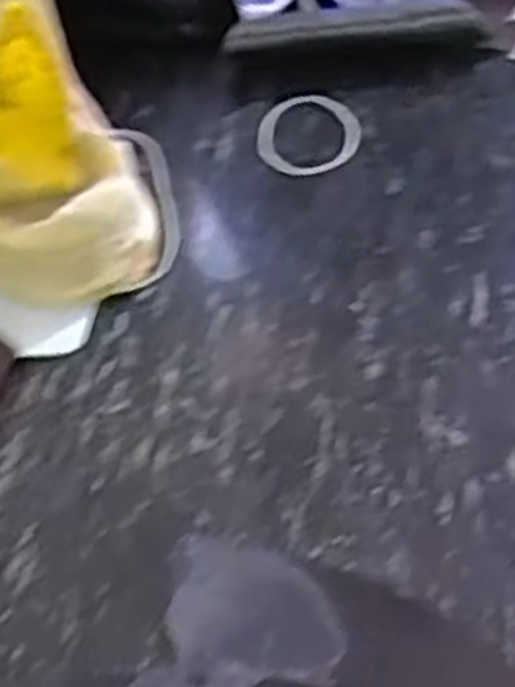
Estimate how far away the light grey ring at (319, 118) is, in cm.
53.5
